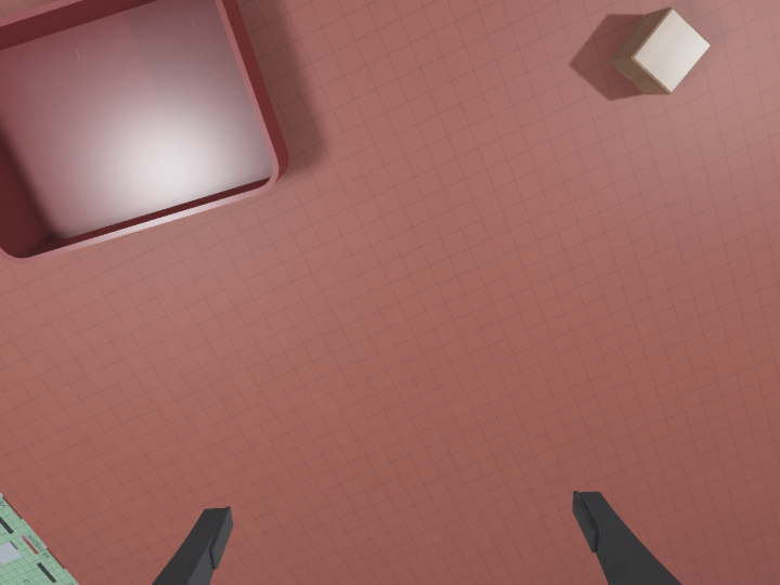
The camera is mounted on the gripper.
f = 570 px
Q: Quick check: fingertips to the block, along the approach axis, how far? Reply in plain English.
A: The along-axis distance from the fingertips to the block works out to 0.222 meters.
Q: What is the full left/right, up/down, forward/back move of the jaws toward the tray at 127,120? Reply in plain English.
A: To touch the tray, the robot must shift its gripper 0.163 meters left, 0.098 meters up and 0.240 meters forward.
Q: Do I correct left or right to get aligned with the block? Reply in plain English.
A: Aligning the TCP with the block requires a shift to the right.
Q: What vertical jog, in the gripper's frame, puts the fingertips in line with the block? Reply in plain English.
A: Measured in the wrist cam image, the block's vertical distance from the end effector's aim line is 0.136 meters up.
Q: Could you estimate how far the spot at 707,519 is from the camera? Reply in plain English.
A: The spot at 707,519 lies at roughly 0.483 meters from the camera.
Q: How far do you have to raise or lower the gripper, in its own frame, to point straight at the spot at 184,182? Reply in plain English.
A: Relative to where the jaws point in the wrist view, the spot at 184,182 is 0.060 meters up.
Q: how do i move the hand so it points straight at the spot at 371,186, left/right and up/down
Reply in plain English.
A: Depth aside, aligning with the spot at 371,186 needs a move of 0.013 meters left and 0.056 meters up.
